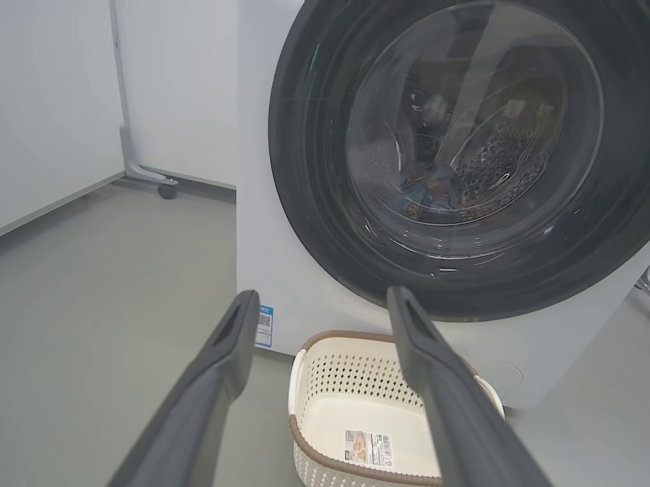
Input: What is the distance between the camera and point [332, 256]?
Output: roughly 0.477 meters
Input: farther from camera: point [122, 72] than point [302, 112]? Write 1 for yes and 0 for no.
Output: 1
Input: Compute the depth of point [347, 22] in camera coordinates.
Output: roughly 0.347 meters
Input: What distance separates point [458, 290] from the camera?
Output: roughly 0.472 meters
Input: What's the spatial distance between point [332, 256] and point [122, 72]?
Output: roughly 0.973 meters
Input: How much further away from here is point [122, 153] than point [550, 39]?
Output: roughly 0.733 meters
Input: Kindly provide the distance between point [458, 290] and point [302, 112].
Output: roughly 0.319 meters
